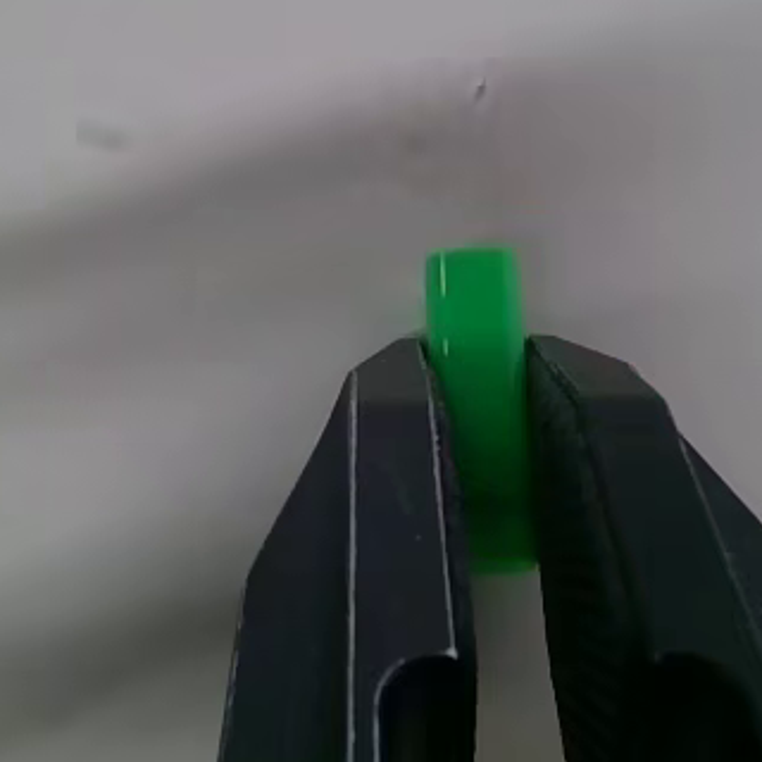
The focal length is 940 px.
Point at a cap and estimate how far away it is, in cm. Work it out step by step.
Position in the image: (475, 325)
Edge pixels: (472, 249), (486, 572)
Span in the image = sqrt((486 - 472)^2 + (572 - 249)^2) = 323 px
Real span: about 3.2 cm
Distance from the camera = focal length * real span / span in the image = 940 * 3.2 / 323 = 9.3 cm
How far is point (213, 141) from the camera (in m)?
0.120
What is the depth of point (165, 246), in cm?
11.4
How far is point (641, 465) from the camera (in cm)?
6.9
